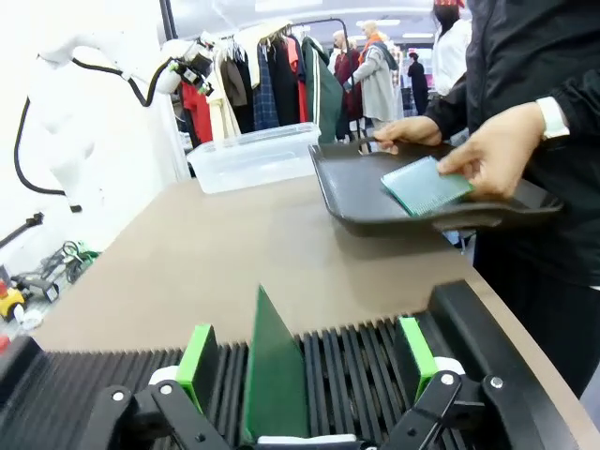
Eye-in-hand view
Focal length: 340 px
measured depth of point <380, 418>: 0.195 metres.
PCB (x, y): <274, 376>
